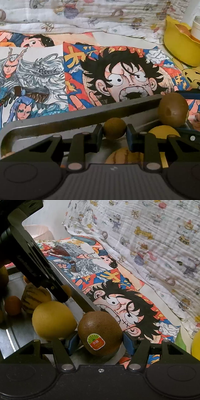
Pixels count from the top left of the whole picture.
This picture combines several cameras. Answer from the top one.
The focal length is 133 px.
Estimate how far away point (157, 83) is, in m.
0.281
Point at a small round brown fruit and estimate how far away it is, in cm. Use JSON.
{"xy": [114, 129], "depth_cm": 15.2}
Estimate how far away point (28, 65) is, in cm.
20.5
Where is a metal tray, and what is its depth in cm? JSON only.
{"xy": [84, 114], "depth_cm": 17.1}
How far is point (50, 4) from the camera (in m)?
0.223
